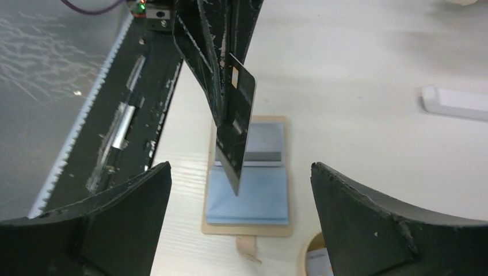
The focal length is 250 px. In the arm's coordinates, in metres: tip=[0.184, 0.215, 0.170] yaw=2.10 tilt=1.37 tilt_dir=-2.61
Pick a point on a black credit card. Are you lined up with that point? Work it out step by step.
Black credit card: pixel (237, 123)
Where the gripper would land, going straight down: (240, 176)
Error right in the image ≈ -0.001 m
Error up in the image ≈ 0.027 m
Image right, in the arm's axes = (cos(yaw), sin(yaw)) = (cos(2.10), sin(2.10)) = (-0.505, 0.863)
Image up, in the arm's axes = (-sin(yaw), cos(yaw)) = (-0.863, -0.505)
Move = error right × image right + error up × image up = -0.001 × (-0.505, 0.863) + 0.027 × (-0.863, -0.505) = (-0.023, -0.014) m
Goal = tip + move = (0.184, 0.215) + (-0.023, -0.014) = (0.161, 0.201) m
Distance to move = √((-0.023)² + (-0.014)²) = 0.027 m
Lined up (within 0.02 m)? 0.027 ≥ 0.02, so no
